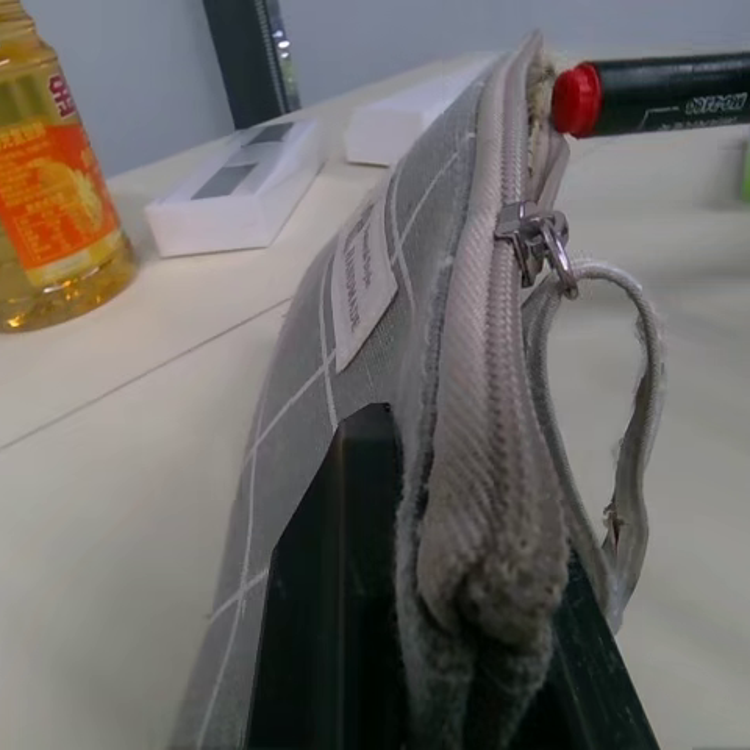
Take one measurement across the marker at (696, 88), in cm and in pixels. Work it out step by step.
Physical size ≈ 1.8 cm
Edge pixels: (695, 56), (699, 126)
Apparent size = √((699 − 695)² + (126 − 56)²) = 70 px
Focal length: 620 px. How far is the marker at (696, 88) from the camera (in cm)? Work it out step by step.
Distance = focal length × physical size / apparent size = 620 × 1.8 / 70 = 15.9 cm
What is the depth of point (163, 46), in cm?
88.8
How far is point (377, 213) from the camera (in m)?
0.152
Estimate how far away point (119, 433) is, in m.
0.233
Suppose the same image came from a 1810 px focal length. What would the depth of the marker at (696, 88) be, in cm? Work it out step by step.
Distance = focal length × physical size / apparent size = 1810 × 1.8 / 70 = 46.5 cm
